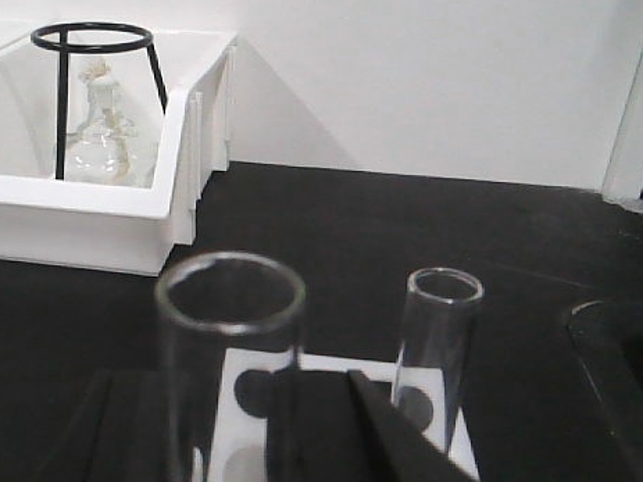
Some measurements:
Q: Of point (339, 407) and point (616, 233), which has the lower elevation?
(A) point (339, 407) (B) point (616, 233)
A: (B) point (616, 233)
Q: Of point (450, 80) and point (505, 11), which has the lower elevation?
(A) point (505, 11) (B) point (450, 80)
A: (B) point (450, 80)
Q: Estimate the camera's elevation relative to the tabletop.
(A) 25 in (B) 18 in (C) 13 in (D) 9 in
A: (D) 9 in
